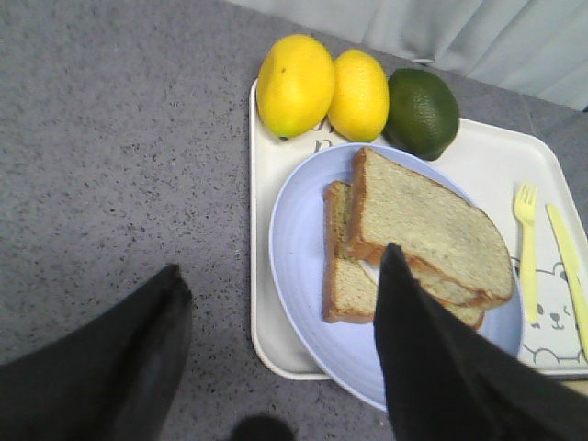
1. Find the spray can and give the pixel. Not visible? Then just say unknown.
unknown
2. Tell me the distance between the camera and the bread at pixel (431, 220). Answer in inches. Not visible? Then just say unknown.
13.3 inches.
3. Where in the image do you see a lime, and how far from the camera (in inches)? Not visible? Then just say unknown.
(422, 111), 15.6 inches
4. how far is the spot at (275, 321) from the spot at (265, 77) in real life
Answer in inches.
7.3 inches.
